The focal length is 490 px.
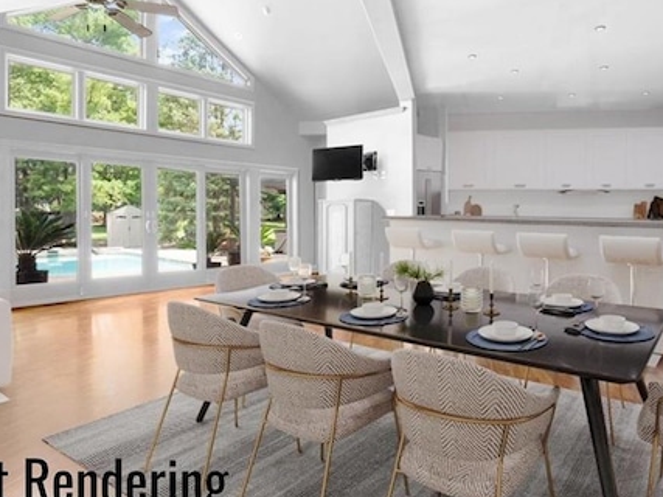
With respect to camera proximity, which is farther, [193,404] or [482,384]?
[193,404]

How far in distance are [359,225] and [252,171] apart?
97.5 inches

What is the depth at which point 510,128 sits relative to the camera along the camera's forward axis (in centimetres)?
823

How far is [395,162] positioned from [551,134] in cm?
285

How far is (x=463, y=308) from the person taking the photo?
237 centimetres

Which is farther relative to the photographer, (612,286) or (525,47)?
(525,47)

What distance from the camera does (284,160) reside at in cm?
931

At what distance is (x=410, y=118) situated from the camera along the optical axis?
22.8 ft

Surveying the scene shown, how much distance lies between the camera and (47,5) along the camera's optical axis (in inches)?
198

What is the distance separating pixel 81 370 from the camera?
3923 millimetres

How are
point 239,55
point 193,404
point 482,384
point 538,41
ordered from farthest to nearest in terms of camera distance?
point 239,55, point 538,41, point 193,404, point 482,384

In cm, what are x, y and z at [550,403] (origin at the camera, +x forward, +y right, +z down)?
(159, 71, 50)

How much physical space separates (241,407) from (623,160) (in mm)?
7283

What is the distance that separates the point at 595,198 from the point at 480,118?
2375mm

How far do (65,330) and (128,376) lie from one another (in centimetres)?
191

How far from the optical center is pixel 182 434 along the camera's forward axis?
2.79m

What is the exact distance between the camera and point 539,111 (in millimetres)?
7992

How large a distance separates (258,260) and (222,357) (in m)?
6.99

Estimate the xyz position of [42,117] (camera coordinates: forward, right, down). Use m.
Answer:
(6.43, -3.66, -1.69)

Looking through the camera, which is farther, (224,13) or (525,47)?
(224,13)

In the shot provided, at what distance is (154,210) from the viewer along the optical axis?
766cm

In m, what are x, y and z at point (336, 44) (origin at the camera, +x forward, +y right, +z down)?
(7.21, 0.08, -3.08)

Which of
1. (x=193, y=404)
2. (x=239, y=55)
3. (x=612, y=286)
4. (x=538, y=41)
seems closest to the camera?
(x=612, y=286)
